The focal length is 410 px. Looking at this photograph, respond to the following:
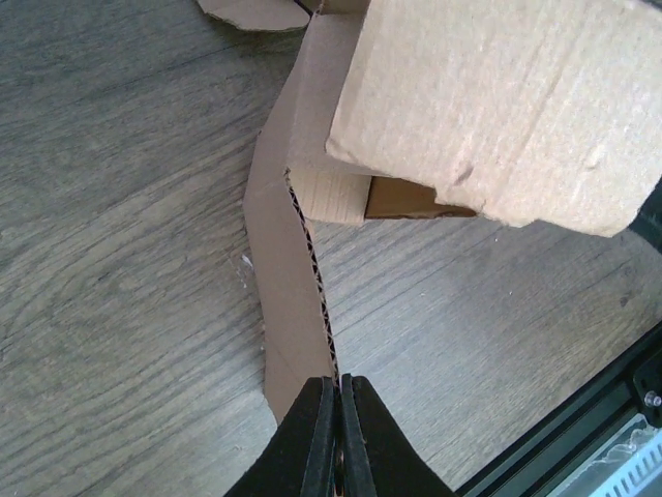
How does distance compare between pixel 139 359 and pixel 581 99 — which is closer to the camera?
pixel 581 99

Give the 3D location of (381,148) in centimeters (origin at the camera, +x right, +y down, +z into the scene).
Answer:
(1.0, -2.2, 8.6)

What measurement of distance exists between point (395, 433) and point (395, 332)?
0.881 feet

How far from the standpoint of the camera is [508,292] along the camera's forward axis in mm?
357

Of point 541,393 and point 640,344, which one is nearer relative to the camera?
point 541,393

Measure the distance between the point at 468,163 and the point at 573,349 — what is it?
14.62 inches

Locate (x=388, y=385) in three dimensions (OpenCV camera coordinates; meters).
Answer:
(0.043, 0.108, 0.327)

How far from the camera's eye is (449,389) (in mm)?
343

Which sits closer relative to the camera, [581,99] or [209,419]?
[581,99]

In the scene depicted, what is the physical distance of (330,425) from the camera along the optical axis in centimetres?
7.1

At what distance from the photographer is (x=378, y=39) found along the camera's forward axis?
81 mm

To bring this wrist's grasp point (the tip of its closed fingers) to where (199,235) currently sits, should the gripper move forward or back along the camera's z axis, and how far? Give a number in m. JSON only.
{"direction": "forward", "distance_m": 0.188}

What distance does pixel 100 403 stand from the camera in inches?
10.57

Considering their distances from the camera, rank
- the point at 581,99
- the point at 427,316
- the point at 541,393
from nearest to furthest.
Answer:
the point at 581,99 < the point at 427,316 < the point at 541,393

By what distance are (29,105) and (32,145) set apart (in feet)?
0.08

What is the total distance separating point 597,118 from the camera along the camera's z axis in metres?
0.09

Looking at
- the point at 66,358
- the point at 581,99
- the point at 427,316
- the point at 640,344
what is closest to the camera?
the point at 581,99

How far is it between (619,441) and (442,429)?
197 millimetres

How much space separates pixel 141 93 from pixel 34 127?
68 mm

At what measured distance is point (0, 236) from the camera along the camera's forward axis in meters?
0.25

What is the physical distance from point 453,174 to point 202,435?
27.7 centimetres

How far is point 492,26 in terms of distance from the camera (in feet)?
0.26

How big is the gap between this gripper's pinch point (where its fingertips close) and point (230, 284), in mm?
210

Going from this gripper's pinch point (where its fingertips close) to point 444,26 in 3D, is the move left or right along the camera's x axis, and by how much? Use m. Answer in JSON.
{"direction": "right", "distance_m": 0.021}

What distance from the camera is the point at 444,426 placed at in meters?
0.34

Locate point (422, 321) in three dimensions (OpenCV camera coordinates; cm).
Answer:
(7.2, 5.7, 33.4)

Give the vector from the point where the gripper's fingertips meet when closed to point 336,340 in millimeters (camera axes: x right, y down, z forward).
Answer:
(1, 34, 220)
